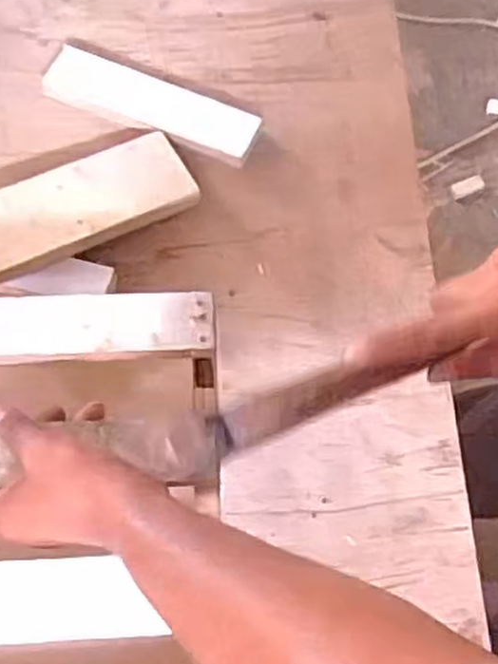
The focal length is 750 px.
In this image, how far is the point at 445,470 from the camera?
0.581m

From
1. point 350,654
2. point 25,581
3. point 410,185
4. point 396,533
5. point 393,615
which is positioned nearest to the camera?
point 350,654

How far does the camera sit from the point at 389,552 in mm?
558

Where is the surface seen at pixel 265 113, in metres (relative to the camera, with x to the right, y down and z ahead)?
(0.015, -0.198, 0.692)

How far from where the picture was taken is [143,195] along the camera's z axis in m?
0.640

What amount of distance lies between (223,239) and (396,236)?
0.149 m

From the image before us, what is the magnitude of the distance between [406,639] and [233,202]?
0.434m

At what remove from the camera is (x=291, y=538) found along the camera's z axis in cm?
56.4

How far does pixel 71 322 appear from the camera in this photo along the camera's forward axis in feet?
1.698

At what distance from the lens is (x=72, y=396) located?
60.2cm

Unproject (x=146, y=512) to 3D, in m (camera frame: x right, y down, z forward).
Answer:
(-0.057, 0.101, 0.414)

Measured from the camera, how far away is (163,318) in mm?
522

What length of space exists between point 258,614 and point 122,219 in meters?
0.389

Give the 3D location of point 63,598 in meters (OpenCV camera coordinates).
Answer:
(-0.114, 0.164, 0.455)

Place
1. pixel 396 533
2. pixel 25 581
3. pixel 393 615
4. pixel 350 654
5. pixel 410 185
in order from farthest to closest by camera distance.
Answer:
pixel 410 185 → pixel 396 533 → pixel 25 581 → pixel 393 615 → pixel 350 654

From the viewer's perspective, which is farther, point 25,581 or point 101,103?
point 101,103

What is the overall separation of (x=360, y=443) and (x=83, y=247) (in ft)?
0.905

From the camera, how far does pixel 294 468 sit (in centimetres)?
58.1

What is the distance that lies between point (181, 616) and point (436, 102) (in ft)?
4.567

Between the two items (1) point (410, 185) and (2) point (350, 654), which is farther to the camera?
(1) point (410, 185)

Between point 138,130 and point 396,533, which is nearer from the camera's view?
point 396,533

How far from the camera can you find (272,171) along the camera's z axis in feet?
2.203

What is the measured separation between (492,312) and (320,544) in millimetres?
245
